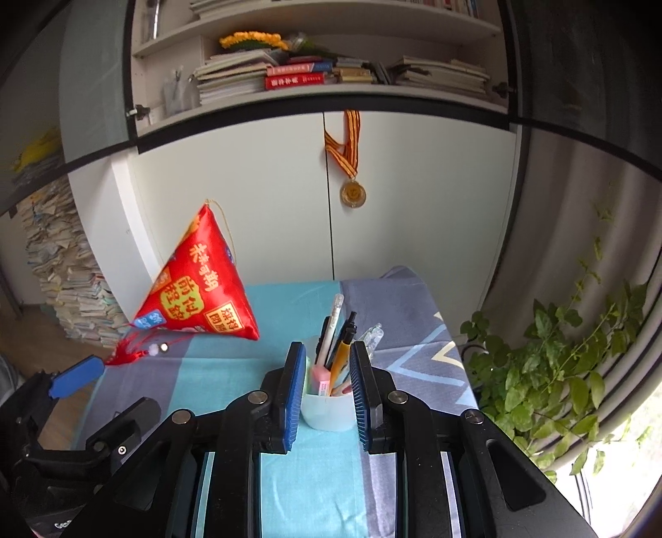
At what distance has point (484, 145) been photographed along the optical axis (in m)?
0.491

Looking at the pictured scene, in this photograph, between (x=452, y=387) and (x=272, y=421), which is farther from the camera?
(x=452, y=387)

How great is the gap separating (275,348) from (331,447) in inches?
6.55

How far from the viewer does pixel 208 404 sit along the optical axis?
0.277 metres

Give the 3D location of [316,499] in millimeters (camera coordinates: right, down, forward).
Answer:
(-12, 216, 187)

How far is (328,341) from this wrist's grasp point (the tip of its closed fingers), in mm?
102

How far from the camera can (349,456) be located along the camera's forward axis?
0.226 meters

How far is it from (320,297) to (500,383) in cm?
43.2

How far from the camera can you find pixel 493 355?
0.514 metres

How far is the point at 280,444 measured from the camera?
0.065 meters

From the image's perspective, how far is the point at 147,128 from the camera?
45.0 centimetres

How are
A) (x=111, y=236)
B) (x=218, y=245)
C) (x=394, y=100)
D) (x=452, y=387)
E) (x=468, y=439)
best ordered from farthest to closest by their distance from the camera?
(x=111, y=236), (x=394, y=100), (x=218, y=245), (x=452, y=387), (x=468, y=439)

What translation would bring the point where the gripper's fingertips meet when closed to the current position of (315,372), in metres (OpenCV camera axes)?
(-0.013, 0.047, 0.100)

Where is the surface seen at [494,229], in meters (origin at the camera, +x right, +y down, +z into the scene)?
(0.495, -0.160, 0.633)

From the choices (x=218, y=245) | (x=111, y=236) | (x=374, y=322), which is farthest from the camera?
(x=111, y=236)

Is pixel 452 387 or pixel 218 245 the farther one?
pixel 218 245

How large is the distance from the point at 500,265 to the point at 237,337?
0.838 meters

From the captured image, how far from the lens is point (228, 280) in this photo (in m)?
0.347

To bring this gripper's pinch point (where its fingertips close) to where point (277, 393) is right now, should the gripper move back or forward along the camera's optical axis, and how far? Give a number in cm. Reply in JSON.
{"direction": "back", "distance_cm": 4.8}

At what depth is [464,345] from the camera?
0.924 metres

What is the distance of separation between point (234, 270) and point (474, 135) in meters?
0.622

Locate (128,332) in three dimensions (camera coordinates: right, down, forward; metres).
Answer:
(-0.386, 0.096, 0.375)

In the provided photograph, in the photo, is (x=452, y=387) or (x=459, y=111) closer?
(x=452, y=387)

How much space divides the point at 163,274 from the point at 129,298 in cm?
55.7

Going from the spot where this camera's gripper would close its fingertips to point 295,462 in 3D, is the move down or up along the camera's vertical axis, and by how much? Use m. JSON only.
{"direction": "down", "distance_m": 0.156}

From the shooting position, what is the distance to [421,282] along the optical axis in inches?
18.34

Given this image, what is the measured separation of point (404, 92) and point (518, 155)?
36.4cm
